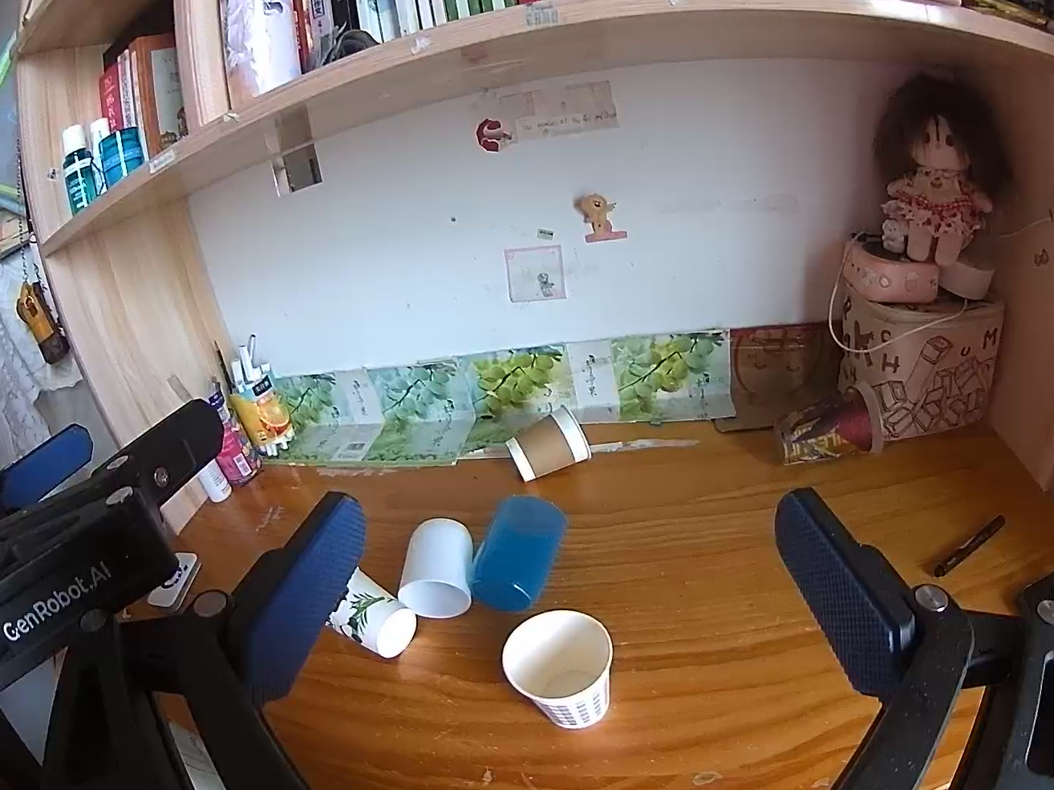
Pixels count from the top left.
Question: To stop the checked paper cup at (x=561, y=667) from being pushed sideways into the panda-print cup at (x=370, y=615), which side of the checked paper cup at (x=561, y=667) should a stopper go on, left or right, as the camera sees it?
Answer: left

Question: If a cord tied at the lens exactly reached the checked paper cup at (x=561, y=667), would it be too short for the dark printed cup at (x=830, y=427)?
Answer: yes

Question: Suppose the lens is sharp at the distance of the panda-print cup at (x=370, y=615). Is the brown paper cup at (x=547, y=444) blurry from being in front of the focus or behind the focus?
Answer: behind the focus

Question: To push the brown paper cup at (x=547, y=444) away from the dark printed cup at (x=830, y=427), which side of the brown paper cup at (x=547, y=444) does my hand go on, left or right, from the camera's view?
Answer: right

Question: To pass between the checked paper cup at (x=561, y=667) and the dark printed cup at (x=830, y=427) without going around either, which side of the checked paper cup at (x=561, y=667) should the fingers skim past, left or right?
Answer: right

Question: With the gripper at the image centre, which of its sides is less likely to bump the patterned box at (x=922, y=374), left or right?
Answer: left

